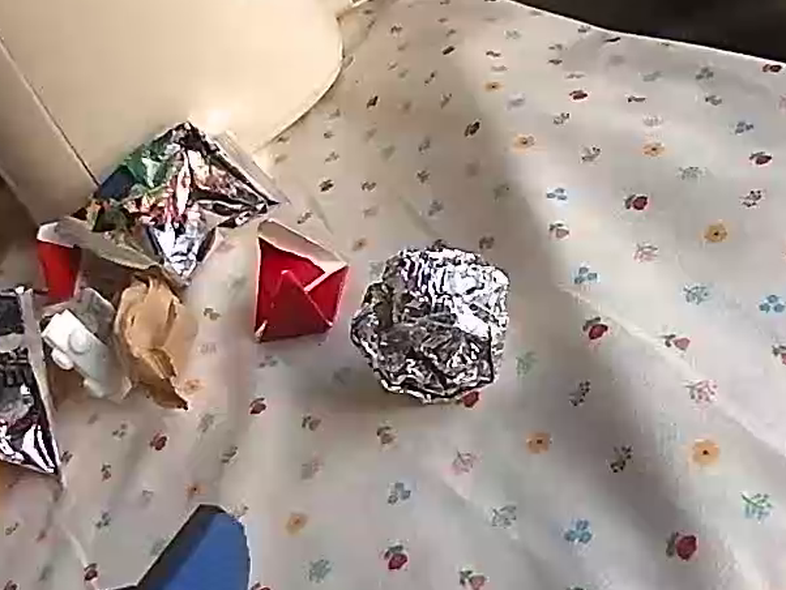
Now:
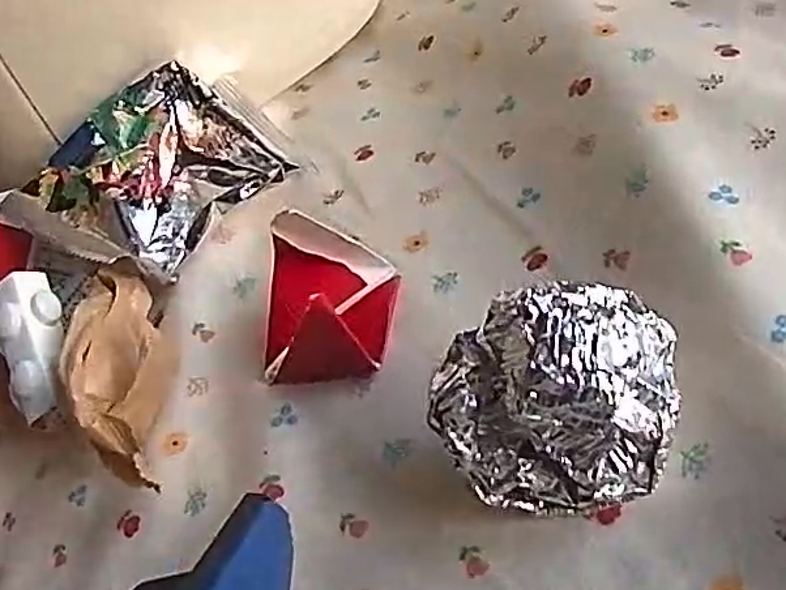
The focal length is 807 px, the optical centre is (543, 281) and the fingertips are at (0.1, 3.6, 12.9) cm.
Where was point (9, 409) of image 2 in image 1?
[65, 380]
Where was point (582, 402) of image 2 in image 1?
[435, 313]
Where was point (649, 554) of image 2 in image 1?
[494, 422]
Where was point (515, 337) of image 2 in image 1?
[397, 278]
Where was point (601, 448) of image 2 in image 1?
[453, 346]
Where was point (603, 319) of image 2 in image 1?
[451, 265]
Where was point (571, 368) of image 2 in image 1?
[427, 292]
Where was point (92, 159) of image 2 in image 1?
[127, 194]
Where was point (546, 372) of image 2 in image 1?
[412, 295]
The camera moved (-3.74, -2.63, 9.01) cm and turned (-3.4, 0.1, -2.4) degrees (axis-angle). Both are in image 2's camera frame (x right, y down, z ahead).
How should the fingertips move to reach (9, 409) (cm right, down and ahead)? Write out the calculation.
Match in image 1: (65, 380)
Lens distortion: too large to triangulate
Depth ~ 22.1 cm
Right of the camera ~ -17.6 cm
Down from the camera ~ 4.2 cm
Offset = (right, down, depth) - fingertips = (-17.6, 4.2, 22.1) - (0.1, 3.6, 12.9) = (-17.7, 0.6, 9.2) cm
Between the fingers? no
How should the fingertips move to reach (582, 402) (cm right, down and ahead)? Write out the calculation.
Match in image 1: (435, 313)
Lens distortion: small
Without the rotation = (435, 313) rotated by (3.4, -0.1, 2.4) degrees = (433, 261)
Disparity in x = 433 - 582 = -149 px
Pixels from centre = 433 - 543 = -110 px
Depth = (focal length * move right - pixels from centre * move ahead) / disparity = (807 * (-3.74) - (-110) * 9.01) / (-149) = (-3018.18 - (-991.1)) / (-149) = -2027.08 / (-149) = 13.6 cm
Right of the camera = (x - centre x) * depth / focal length = (582 - 543) * 13.6 / 807 = 0.7 cm
Down from the camera = (y - centre y) * depth / focal length = (402 - 281) * 13.6 / 807 = 2.0 cm
Offset = (right, down, depth) - fingertips = (0.7, 2.0, 13.6) - (0.1, 3.6, 12.9) = (0.6, -1.6, 0.7) cm
Between the fingers? maybe
